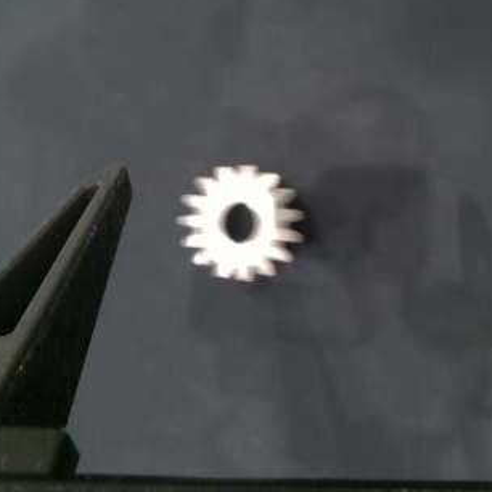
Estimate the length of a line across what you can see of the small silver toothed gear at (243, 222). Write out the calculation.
Actual size ≈ 4.1 cm
Opposite edges: (177, 218), (290, 226)
Size in pixels = √((290 - 177)² + (226 - 218)²) = 113 px
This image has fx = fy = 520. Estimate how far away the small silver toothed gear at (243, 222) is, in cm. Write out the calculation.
Distance = focal length × actual size / size in pixels = 520 × 4.1 / 113 = 18.9 cm
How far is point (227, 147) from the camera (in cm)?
21.4
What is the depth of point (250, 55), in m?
0.211
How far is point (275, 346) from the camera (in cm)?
21.6
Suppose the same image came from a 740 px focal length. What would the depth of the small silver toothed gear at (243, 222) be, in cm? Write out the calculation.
Distance = focal length × actual size / size in pixels = 740 × 4.1 / 113 = 26.8 cm
